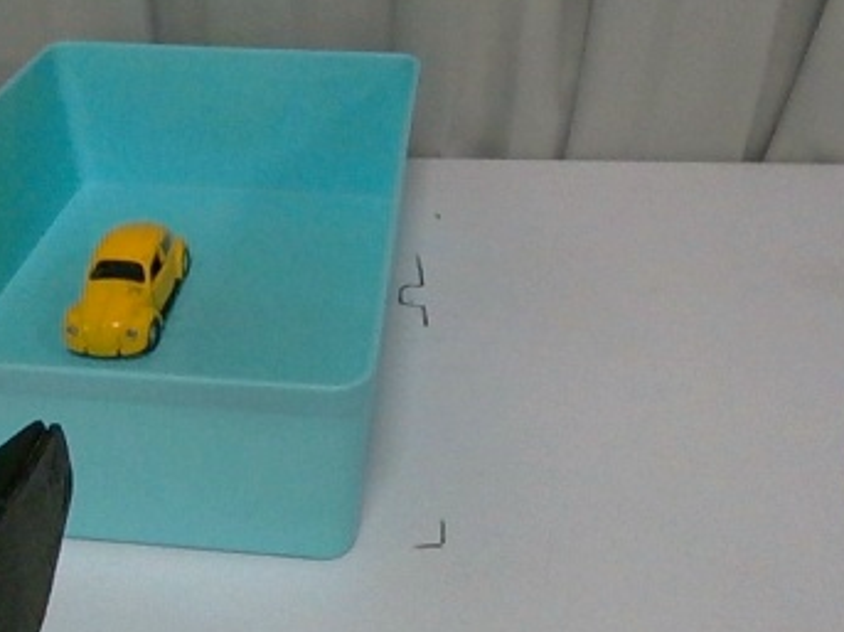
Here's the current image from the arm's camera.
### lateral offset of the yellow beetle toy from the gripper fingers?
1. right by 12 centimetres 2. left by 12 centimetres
2

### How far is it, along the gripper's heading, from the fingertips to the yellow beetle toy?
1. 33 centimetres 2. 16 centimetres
1

